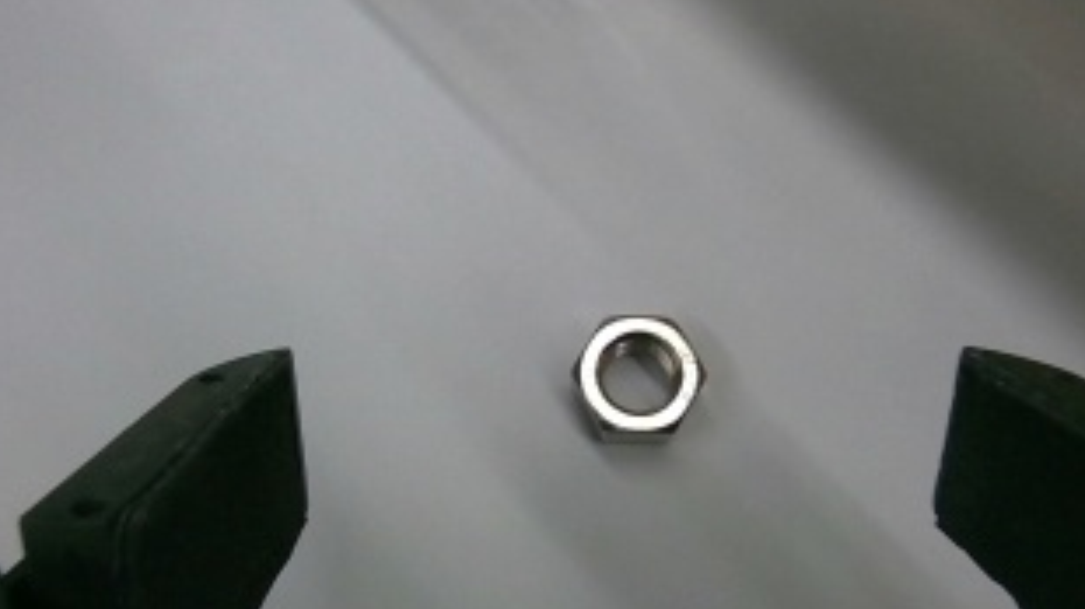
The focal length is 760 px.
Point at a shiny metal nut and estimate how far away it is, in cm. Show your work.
Position in the image: (642, 337)
Edge pixels: (575, 379), (701, 379)
Apparent size = 701 − 575 = 126 px
Physical size ≈ 2.2 cm
Distance = focal length × physical size / apparent size = 760 × 2.2 / 126 = 13.3 cm
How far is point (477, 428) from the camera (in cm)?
14.1
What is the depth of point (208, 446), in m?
0.074
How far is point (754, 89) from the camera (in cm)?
15.9
